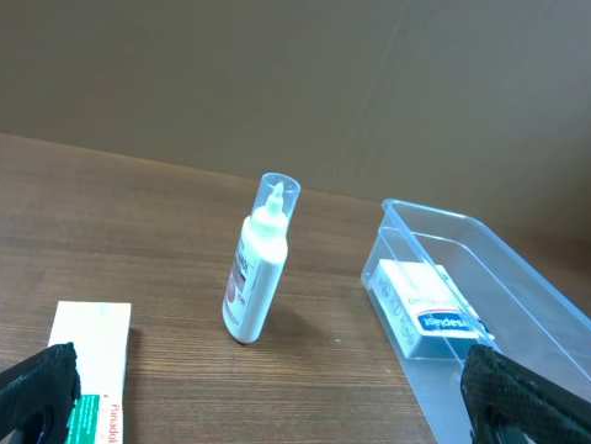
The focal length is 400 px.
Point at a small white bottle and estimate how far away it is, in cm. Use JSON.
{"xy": [262, 248], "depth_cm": 28.8}
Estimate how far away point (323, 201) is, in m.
0.625
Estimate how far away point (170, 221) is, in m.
0.461
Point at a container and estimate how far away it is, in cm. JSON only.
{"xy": [547, 337], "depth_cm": 35.4}
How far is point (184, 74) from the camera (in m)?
0.526
